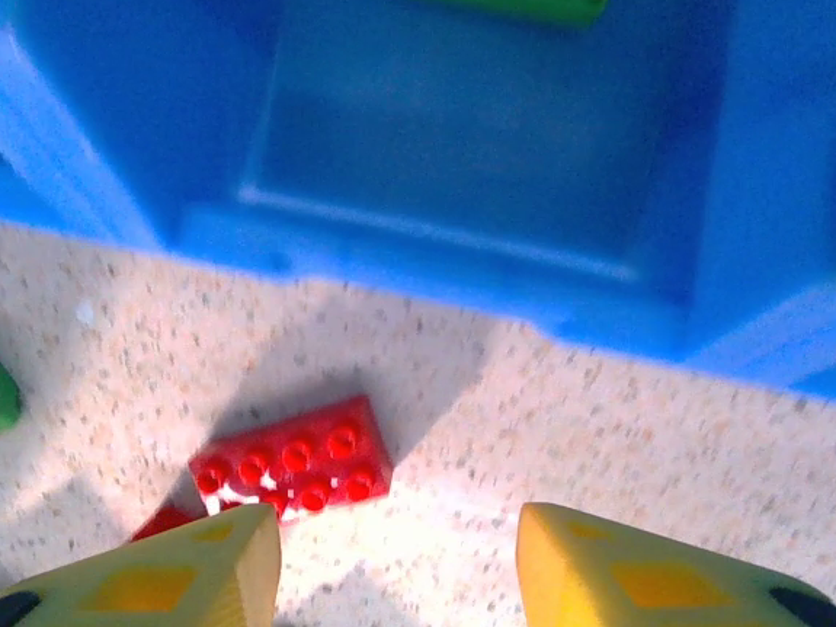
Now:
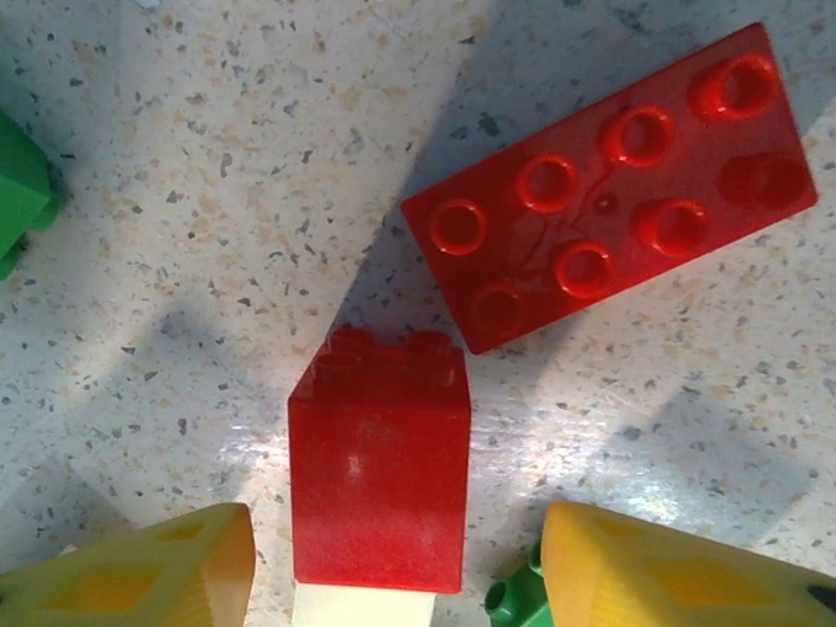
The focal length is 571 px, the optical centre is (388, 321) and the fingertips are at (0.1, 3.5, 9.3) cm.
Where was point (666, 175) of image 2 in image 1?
[313, 471]
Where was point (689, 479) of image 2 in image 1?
[359, 620]
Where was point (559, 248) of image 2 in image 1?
[265, 493]
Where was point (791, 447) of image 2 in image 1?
[415, 610]
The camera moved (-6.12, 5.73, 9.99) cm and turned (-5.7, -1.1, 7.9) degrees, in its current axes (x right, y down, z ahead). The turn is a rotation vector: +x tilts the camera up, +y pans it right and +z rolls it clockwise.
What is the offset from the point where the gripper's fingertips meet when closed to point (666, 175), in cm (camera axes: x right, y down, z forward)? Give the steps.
Same point in image 1: (313, 471)
Lens distortion: small
Corrected for the turn = (313, 471) rotated by (5.7, 1.1, -7.9) degrees = (343, 419)
Parallax in x = 343 - 666 = -323 px
Pixels from centre = 343 - 388 = -45 px
Depth = (focal length * move right - pixels from centre * move ahead) / parallax = (571 * (-6.12) - (-45) * 9.99) / (-323) = (-3494.52 - (-449.55)) / (-323) = -3044.97 / (-323) = 9.4 cm
Right of the camera = (x - centre x) * depth / focal length = (666 - 388) * 9.4 / 571 = 4.6 cm
Down from the camera = (y - centre y) * depth / focal length = (175 - 321) * 9.4 / 571 = -2.4 cm
Offset = (right, down, depth) - fingertips = (4.6, -2.4, 9.4) - (0.1, 3.5, 9.3) = (4.5, -5.9, 0.1) cm
Would closing now pinch that exact spot? no
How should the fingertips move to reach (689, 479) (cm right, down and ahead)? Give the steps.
Same point in image 1: (359, 620)
Lens distortion: small
Corrected for the turn = (359, 620) rotated by (5.7, 1.1, -7.9) degrees = (407, 551)
Parallax in x = 407 - 689 = -282 px
Pixels from centre = 407 - 388 = 19 px
Depth = (focal length * move right - pixels from centre * move ahead) / parallax = (571 * (-6.12) - 19 * 9.99) / (-282) = (-3494.52 - 189.81) / (-282) = -3684.33 / (-282) = 13.1 cm
Right of the camera = (x - centre x) * depth / focal length = (689 - 388) * 13.1 / 571 = 6.9 cm
Down from the camera = (y - centre y) * depth / focal length = (479 - 321) * 13.1 / 571 = 3.6 cm
Offset = (right, down, depth) - fingertips = (6.9, 3.6, 13.1) - (0.1, 3.5, 9.3) = (6.8, 0.1, 3.8) cm
Would closing now pinch that exact spot? no
